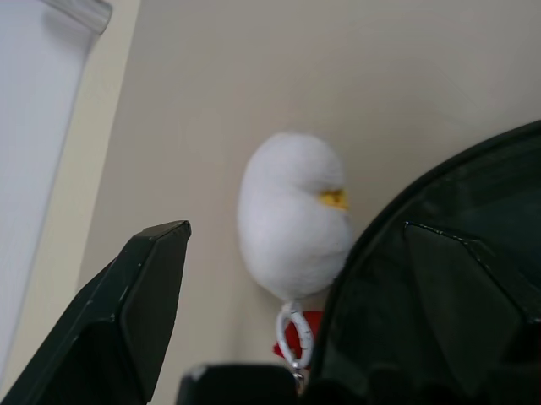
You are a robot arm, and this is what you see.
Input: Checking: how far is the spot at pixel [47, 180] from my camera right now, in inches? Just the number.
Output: 19.2
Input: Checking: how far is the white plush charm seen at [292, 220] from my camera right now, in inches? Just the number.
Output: 4.4
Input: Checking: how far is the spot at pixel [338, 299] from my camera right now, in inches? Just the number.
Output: 4.6
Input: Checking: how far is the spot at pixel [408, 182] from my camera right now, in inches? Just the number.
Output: 4.4
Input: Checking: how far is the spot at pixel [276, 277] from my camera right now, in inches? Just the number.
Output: 4.6
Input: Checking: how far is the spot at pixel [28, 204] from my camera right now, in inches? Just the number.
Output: 18.6
